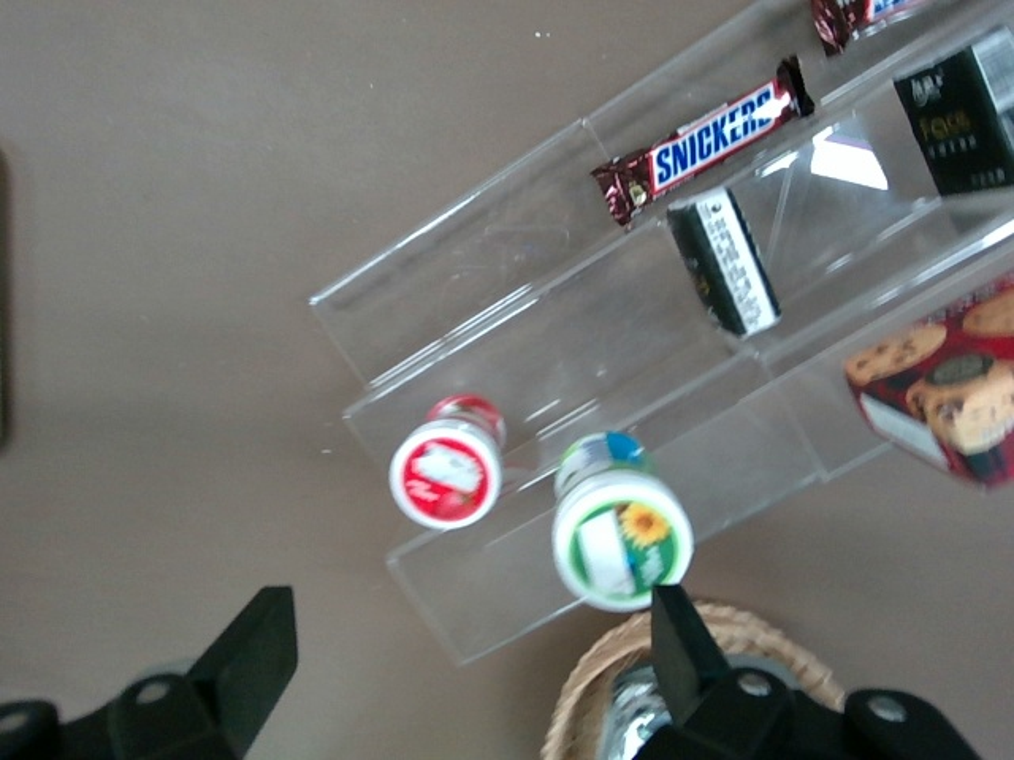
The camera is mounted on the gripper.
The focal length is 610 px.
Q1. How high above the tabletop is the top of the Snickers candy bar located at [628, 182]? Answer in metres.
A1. 0.051m

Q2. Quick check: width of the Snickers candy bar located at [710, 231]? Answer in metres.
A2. 0.036m

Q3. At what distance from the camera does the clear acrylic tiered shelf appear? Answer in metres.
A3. 0.457m

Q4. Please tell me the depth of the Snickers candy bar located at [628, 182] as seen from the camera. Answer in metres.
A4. 0.402m

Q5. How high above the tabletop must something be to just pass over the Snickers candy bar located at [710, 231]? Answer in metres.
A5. 0.144m

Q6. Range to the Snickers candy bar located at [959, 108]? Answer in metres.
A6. 0.298m

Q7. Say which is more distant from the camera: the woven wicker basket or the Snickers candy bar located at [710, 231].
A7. The woven wicker basket

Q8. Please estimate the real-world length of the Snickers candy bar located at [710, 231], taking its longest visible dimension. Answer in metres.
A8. 0.075m

